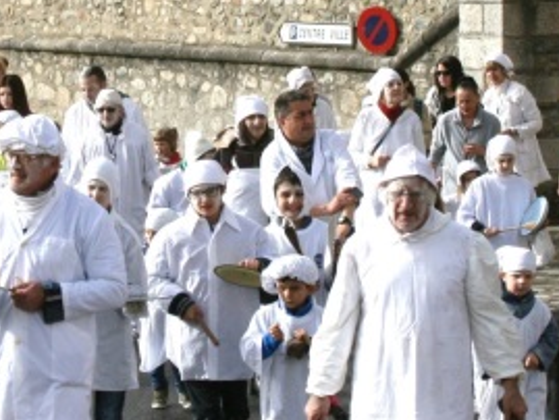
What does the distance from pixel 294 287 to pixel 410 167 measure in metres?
1.79

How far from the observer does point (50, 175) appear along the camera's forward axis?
8.99 m

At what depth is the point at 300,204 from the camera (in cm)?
1109

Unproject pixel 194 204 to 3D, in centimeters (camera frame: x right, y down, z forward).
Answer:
(-37, -2, 1092)

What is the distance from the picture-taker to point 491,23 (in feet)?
71.3

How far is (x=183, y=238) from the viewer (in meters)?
10.8

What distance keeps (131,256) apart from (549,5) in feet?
39.5

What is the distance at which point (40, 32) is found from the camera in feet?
99.1

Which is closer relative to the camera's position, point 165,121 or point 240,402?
point 240,402

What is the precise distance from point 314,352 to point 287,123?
368 centimetres

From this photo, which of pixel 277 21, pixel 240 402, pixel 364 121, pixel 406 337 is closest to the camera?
pixel 406 337

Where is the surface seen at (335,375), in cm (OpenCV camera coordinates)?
(19, 56, 856)

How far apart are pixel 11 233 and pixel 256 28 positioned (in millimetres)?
17355

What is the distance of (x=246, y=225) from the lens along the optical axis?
431 inches

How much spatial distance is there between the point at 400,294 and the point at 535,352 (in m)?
2.63

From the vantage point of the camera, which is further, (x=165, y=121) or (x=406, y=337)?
(x=165, y=121)

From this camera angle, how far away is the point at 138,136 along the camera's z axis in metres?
15.4

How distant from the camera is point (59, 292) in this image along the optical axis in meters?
8.79

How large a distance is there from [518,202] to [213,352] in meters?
4.34

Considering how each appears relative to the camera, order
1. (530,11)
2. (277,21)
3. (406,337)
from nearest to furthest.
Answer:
(406,337) → (530,11) → (277,21)

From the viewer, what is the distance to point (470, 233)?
8.55 m

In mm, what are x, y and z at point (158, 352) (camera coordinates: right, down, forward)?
(-611, 722, 12774)

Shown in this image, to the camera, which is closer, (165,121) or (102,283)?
(102,283)
